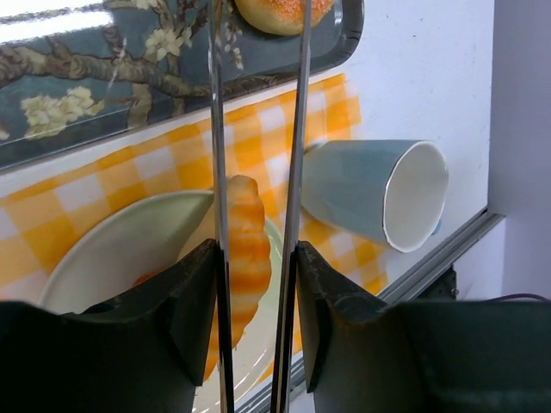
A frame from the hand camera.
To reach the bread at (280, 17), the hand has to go right.
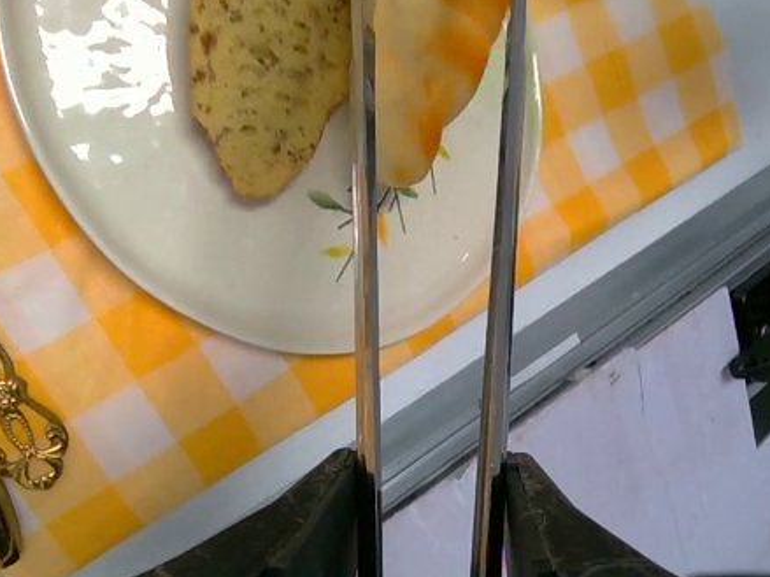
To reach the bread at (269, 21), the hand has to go left.
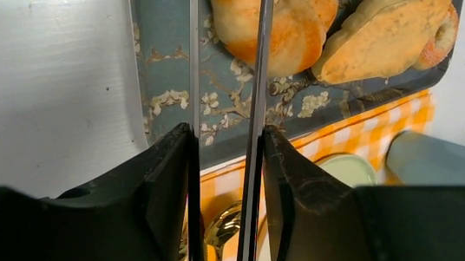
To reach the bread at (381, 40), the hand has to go right.
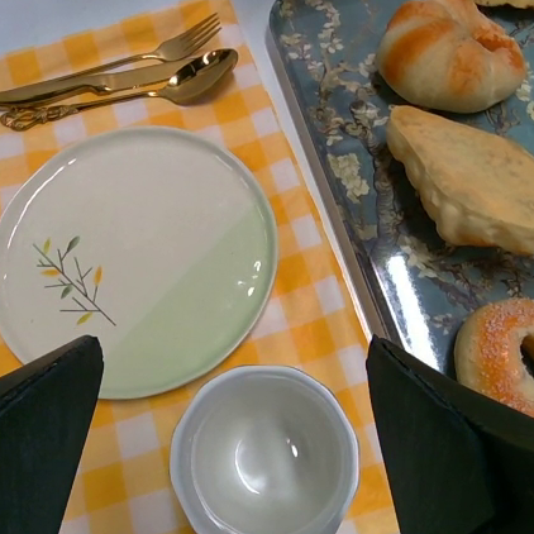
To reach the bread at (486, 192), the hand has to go right.
